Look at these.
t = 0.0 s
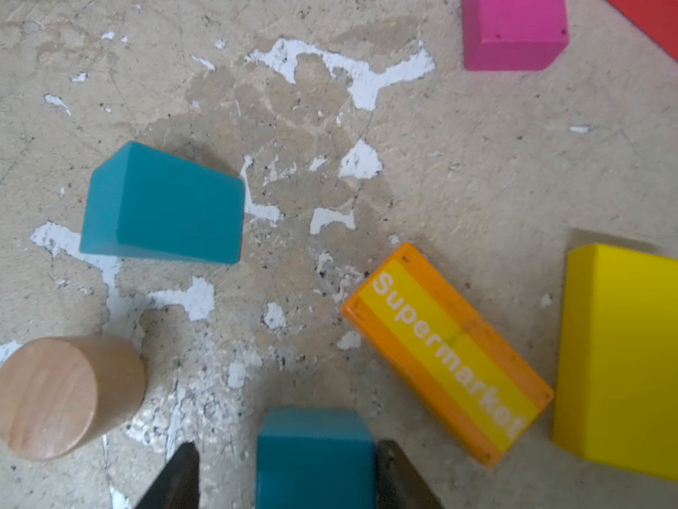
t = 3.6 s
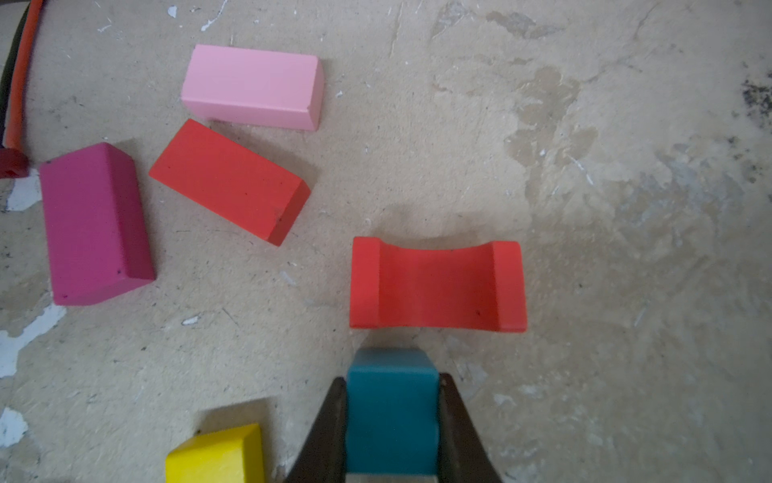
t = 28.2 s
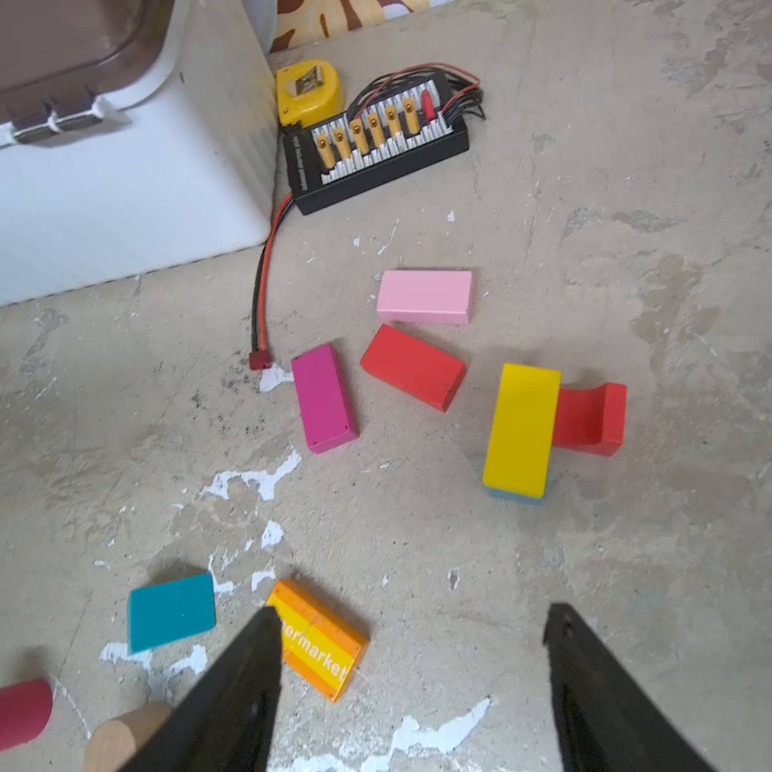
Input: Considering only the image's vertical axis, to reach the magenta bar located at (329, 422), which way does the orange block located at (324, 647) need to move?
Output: up
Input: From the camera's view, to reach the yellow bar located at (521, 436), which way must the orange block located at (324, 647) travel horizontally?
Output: right
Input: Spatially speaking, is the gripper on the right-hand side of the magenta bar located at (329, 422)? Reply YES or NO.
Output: YES
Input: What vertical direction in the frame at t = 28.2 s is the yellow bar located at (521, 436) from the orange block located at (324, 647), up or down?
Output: up
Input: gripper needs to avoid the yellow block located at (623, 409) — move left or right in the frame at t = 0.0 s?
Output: left
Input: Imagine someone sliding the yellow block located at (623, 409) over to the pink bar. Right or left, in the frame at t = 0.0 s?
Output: left
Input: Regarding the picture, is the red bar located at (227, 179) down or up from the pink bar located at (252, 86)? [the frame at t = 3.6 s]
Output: down
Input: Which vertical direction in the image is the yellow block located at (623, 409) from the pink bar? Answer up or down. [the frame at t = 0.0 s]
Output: down
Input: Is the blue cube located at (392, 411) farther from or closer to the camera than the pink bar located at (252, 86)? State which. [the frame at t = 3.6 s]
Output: closer
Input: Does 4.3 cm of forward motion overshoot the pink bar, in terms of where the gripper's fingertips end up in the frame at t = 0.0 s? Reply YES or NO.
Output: NO
